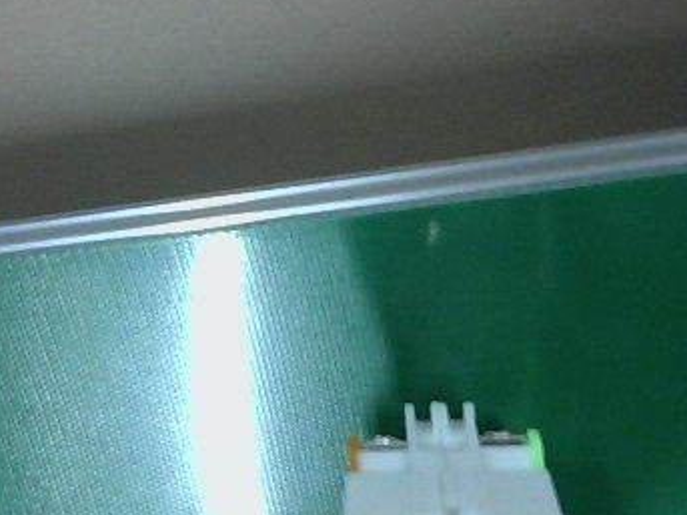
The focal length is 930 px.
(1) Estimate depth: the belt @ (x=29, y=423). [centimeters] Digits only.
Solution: 18.1
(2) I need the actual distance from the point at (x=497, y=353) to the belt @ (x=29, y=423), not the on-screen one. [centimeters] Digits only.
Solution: 9.1
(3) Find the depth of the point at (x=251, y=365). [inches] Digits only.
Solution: 6.7
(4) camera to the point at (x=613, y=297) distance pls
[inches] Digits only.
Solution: 6.2
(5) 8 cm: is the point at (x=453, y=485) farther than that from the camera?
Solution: yes
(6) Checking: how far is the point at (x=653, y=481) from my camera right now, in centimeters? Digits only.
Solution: 16.9
